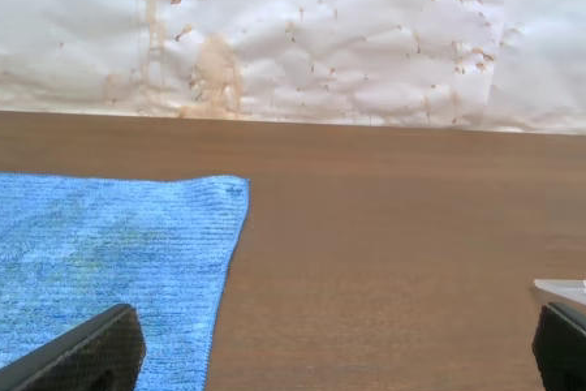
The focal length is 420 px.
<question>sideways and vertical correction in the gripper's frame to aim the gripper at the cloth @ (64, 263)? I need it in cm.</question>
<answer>left: 22.9 and down: 14.4</answer>
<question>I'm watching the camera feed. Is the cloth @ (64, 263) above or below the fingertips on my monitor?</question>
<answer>above</answer>
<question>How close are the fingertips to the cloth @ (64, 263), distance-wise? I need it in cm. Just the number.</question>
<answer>33.0</answer>
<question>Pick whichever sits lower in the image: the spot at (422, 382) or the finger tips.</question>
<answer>the spot at (422, 382)</answer>
